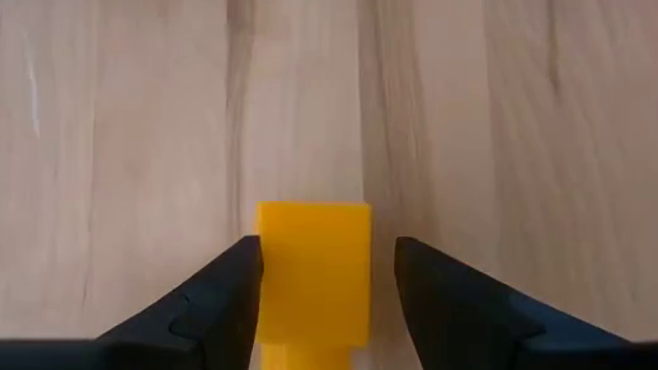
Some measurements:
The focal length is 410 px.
| distance, fingertips to the yellow block | 0.01 meters |
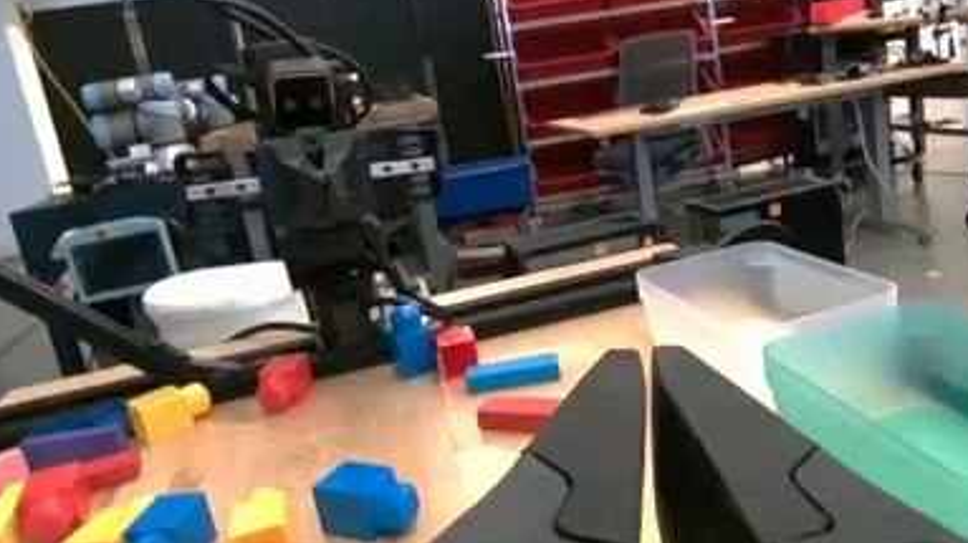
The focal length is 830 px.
| distance, fingertips to the small blue cube at pixel [365, 501] | 0.40 meters |
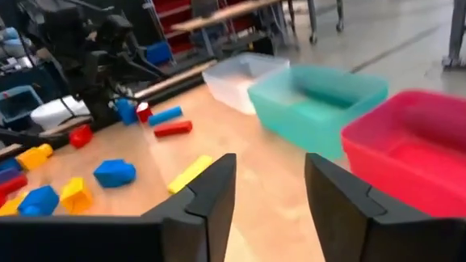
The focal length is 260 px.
| distance, fingertips to the red block at pixel [165, 129] | 0.43 meters |
